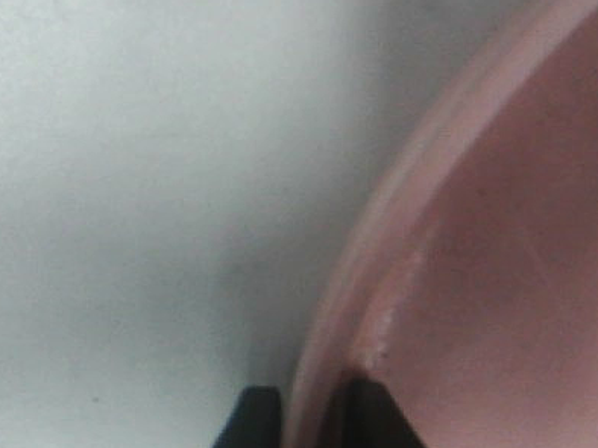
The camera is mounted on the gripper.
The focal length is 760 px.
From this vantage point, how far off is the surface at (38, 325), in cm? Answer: Approximately 10.6 centimetres.
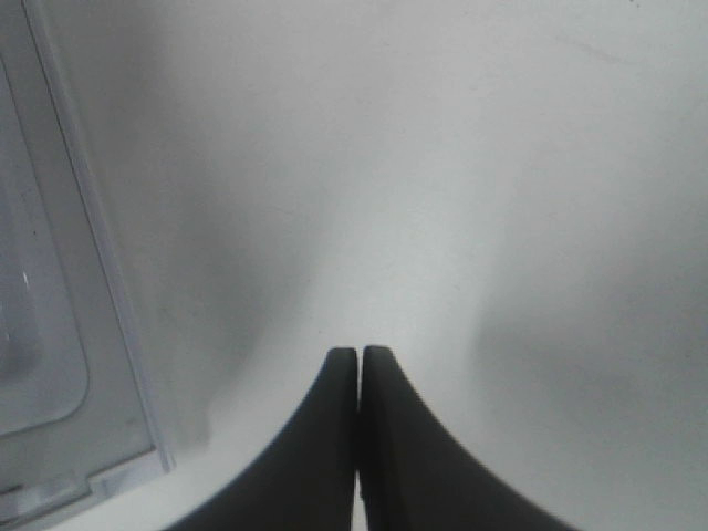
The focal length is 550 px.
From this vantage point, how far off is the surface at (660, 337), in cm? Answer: Approximately 16.4 centimetres.
